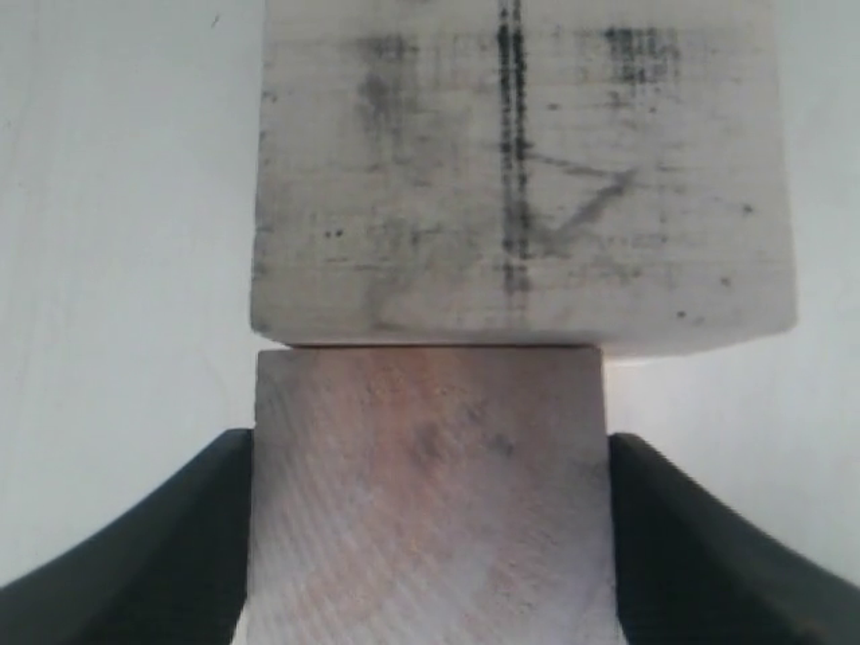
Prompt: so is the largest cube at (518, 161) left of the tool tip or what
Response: no

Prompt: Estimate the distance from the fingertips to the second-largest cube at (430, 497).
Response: The gap is 2.1 centimetres.

